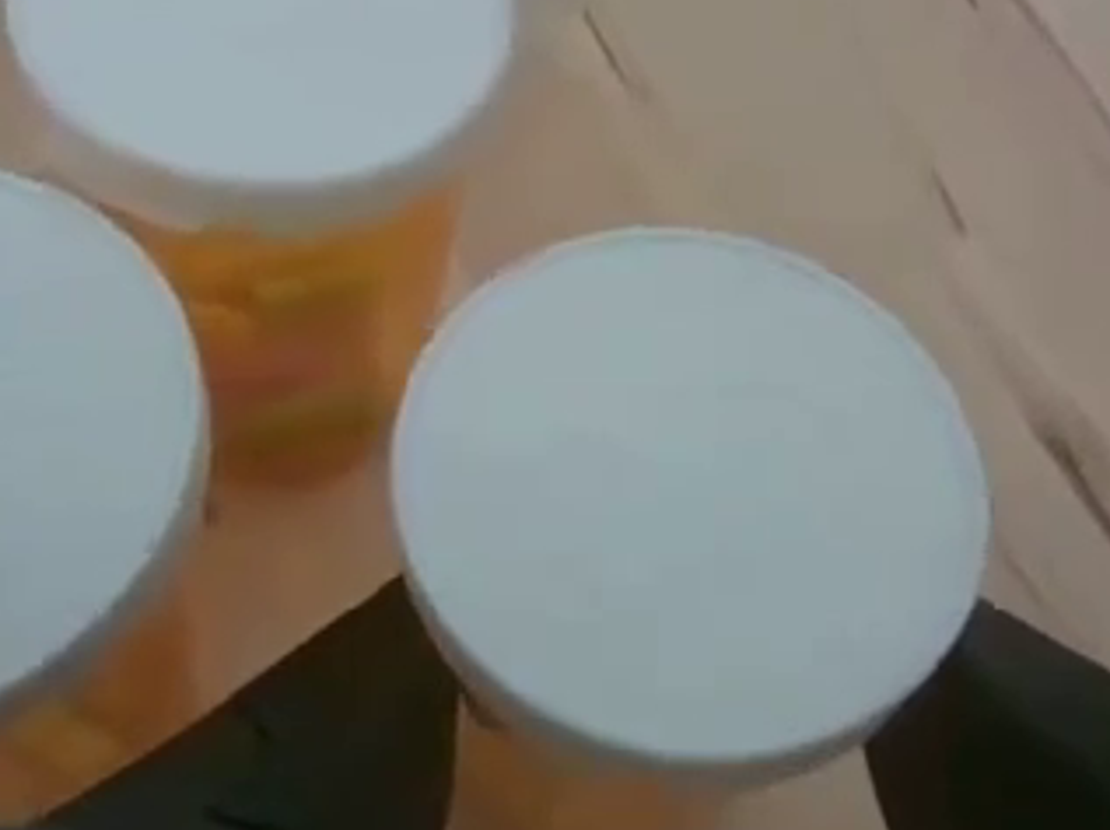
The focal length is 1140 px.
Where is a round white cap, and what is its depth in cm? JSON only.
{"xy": [260, 1], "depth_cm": 10.1}
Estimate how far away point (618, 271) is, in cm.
9.2
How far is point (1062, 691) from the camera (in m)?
0.07
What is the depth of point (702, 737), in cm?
7.6
